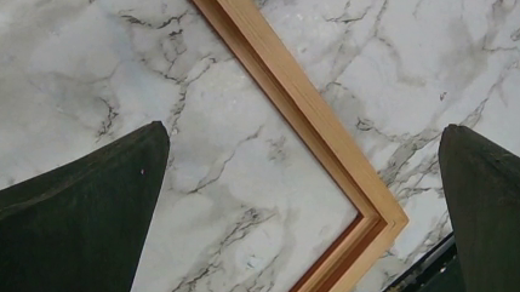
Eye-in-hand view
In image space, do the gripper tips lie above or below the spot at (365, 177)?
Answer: above
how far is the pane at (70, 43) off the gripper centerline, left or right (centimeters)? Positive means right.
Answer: -11.0
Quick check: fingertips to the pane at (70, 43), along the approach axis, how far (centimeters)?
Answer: 7.0
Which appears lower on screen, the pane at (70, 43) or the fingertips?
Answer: the fingertips
